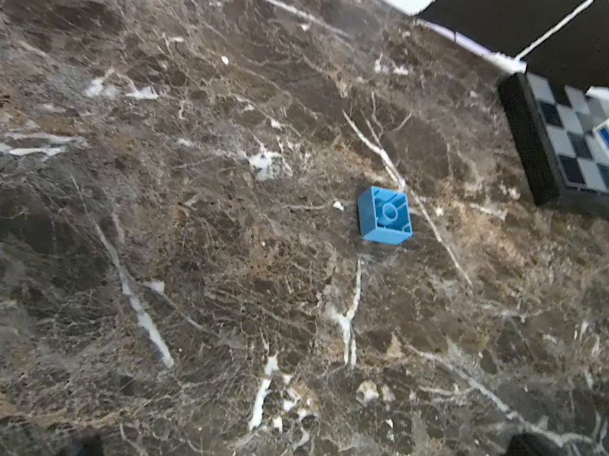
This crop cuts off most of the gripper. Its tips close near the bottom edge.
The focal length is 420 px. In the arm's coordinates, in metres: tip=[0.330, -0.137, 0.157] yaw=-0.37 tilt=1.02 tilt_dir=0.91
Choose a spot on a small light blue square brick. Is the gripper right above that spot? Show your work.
Small light blue square brick: at (384, 215)
Where the gripper would land: (175, 454)
Gap right in the picture ≈ 0.125 m
Gap up in the picture ≈ 0.141 m
Picture right, in the arm's axes = (cos(yaw), sin(yaw)) = (cos(-0.37), sin(-0.37)) = (0.932, -0.362)
Picture up, in the arm's axes = (-sin(yaw), cos(yaw)) = (0.362, 0.932)
Move = gap right × picture right + gap up × picture up = 0.125 × (0.932, -0.362) + 0.141 × (0.362, 0.932) = (0.168, 0.086) m
Target = tip + move = (0.330, -0.137) + (0.168, 0.086) = (0.498, -0.051) m
Distance to move = √(0.168² + 0.086²) = 0.189 m
Lined up (within 0.02 m)? 0.189 ≥ 0.02, so no
